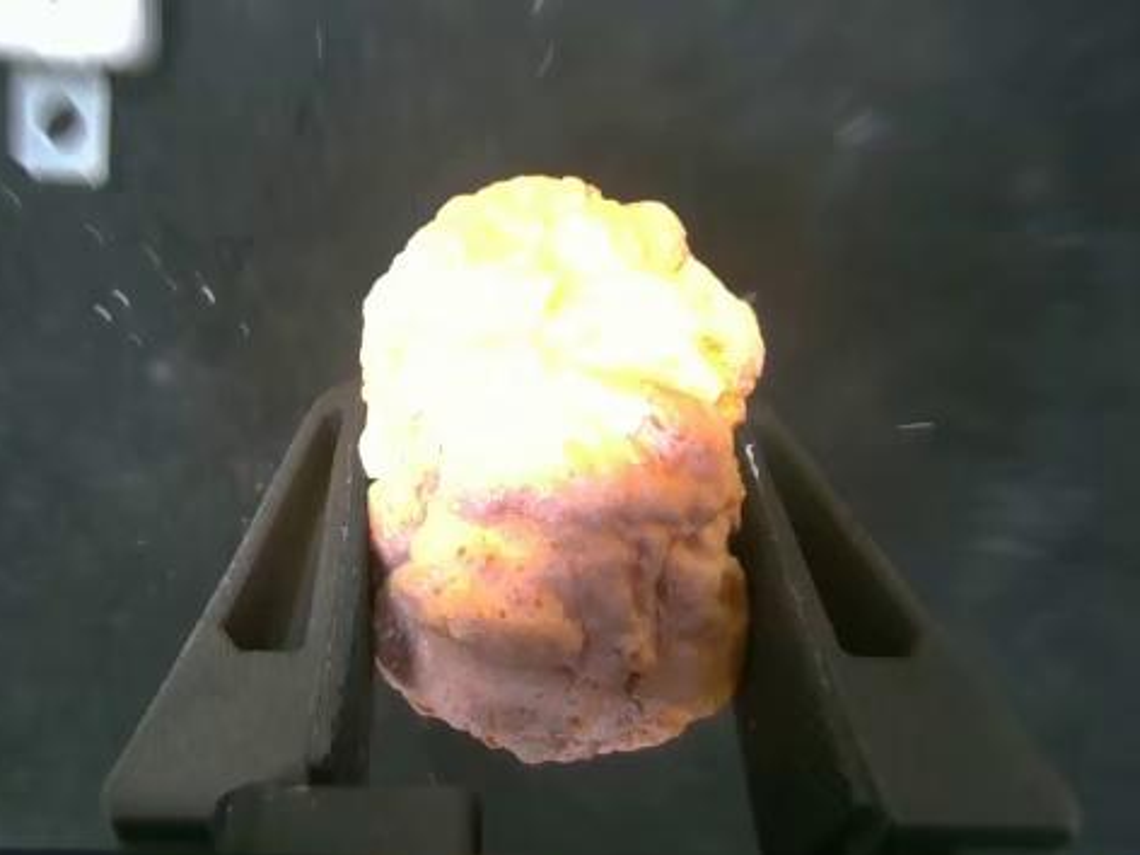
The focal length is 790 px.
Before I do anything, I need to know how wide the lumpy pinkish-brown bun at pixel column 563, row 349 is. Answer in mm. 46 mm wide.
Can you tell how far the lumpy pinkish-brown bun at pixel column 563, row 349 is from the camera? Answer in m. That's 0.09 m.
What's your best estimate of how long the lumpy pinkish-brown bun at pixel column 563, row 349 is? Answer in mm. close to 74 mm
